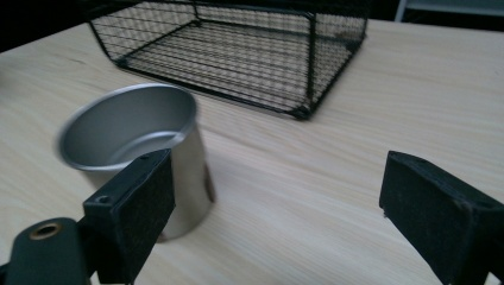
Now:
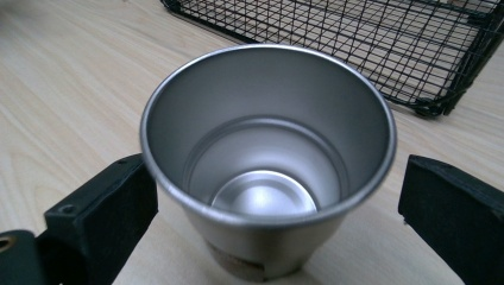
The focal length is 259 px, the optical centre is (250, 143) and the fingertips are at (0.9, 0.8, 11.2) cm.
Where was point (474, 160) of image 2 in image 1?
[329, 144]
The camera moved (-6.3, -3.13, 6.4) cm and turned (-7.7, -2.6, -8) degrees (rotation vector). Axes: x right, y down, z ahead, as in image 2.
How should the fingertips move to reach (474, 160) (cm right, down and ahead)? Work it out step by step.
In image 1: (329, 144)
Lens distortion: small
Corrected for the turn = (329, 144) rotated by (7.7, 2.6, 8) degrees = (344, 121)
Parallax in x = 344 - 474 = -130 px
Pixels from centre = 344 - 250 = 94 px
Depth = (focal length × move right - pixels from centre × move ahead) / parallax = (259 × (-6.3) - 94 × 6.4) / (-130) = (-1631.7 - 601.6) / (-130) = -2233.3 / (-130) = 17.2 cm
Right of the camera ≈ 15.1 cm
Down from the camera ≈ 1.2 cm
From the fingertips = (right, down, depth) - fingertips = (15.1, 1.2, 17.2) - (0.9, 0.8, 11.2) = (14.2, 0.4, 6.0) cm
If I closed now, would that point be between the fingertips? no
